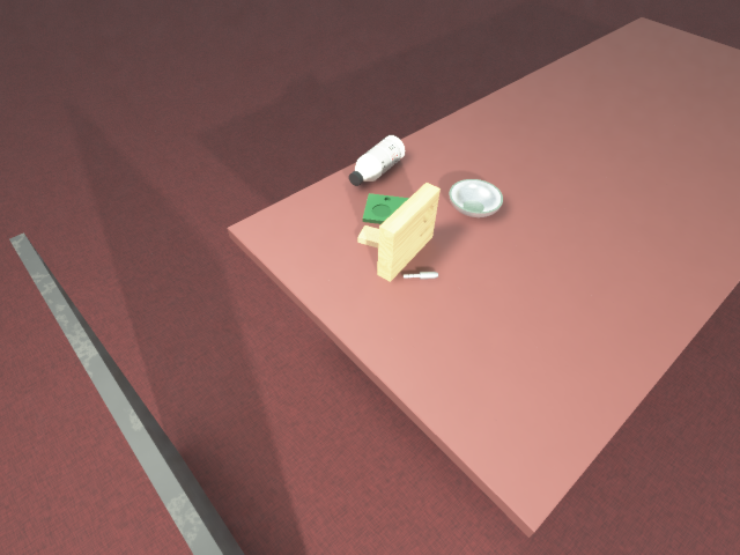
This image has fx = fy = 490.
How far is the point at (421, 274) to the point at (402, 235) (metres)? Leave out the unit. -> 0.091
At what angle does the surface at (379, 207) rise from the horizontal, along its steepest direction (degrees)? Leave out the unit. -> 5
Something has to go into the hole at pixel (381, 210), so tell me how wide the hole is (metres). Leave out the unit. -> 0.040
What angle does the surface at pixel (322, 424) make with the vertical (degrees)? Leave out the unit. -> 90
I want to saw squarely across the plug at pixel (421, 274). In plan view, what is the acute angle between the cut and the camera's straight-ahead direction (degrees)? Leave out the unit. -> 4
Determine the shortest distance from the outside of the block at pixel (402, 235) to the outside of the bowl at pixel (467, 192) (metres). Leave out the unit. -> 0.075
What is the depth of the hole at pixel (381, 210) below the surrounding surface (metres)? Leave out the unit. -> 0.003
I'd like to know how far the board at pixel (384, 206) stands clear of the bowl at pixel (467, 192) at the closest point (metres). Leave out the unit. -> 0.082
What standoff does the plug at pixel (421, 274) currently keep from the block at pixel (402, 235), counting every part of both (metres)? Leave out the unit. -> 0.013
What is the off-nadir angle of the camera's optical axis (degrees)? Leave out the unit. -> 41
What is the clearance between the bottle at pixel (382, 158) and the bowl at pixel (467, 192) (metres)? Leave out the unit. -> 0.146
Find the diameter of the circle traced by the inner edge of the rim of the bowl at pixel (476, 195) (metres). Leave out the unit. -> 0.100
